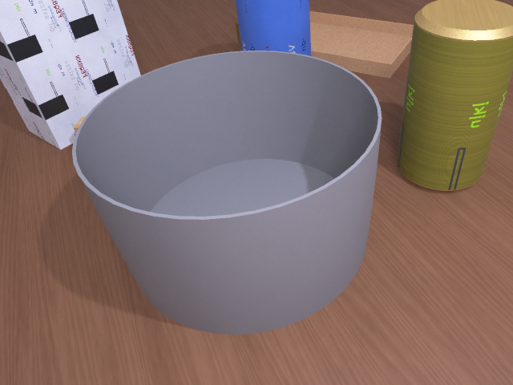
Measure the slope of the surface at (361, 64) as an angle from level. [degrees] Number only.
90
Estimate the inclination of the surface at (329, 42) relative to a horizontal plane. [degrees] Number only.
0
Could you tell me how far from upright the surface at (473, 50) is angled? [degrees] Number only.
0
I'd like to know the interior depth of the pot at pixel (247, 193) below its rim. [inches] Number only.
3.7
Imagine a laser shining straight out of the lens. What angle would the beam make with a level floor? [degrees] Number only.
41
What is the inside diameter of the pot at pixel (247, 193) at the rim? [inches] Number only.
6.5
